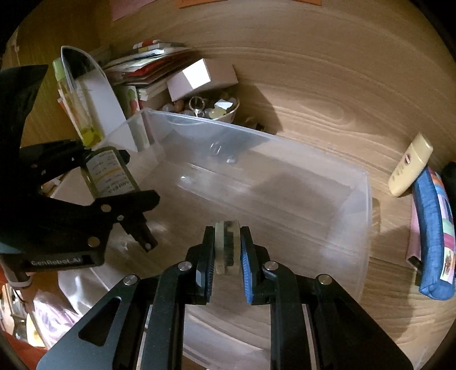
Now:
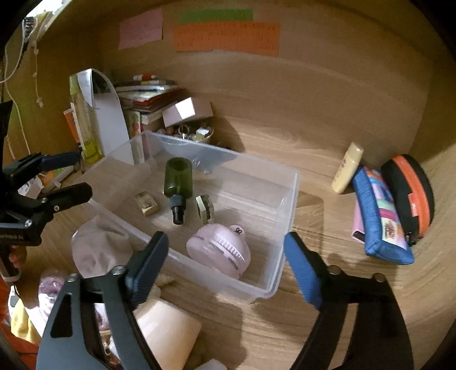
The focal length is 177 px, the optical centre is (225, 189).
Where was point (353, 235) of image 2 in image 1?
[408, 259]
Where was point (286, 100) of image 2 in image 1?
[338, 65]
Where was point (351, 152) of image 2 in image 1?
[418, 147]
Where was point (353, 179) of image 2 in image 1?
[416, 182]
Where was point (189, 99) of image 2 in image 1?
[202, 61]
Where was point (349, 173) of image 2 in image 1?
[412, 174]
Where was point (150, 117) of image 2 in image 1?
[150, 91]
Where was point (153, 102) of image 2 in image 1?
[151, 71]
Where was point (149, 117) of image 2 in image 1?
[148, 91]
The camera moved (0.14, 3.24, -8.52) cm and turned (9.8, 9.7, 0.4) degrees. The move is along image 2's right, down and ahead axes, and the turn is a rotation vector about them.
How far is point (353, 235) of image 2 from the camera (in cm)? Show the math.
Match in image 1: (408, 259)
Lens distortion: too large to triangulate
Depth: about 21.6 cm
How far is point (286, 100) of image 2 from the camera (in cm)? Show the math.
Match in image 1: (338, 65)
Lens distortion: too large to triangulate
Depth: about 27.3 cm
